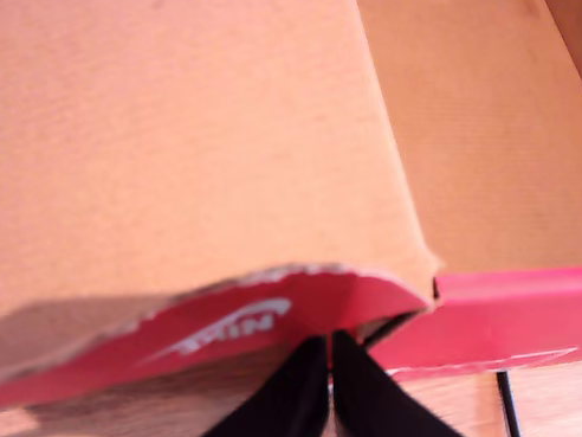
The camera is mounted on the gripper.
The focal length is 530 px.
| pixel (456, 137) distance from viewpoint (centimeters) | 27 |
| more remote of pixel (128, 434) and pixel (478, 237) | pixel (478, 237) |
| shallower of pixel (548, 378) and pixel (355, 423) | pixel (355, 423) |
| 3D distance between pixel (548, 378) and pixel (495, 217) (centimeters) | 8 |
| camera depth of pixel (495, 217) (centimeters) | 25 |
| pixel (508, 261) distance from viewpoint (centimeters) | 24 |
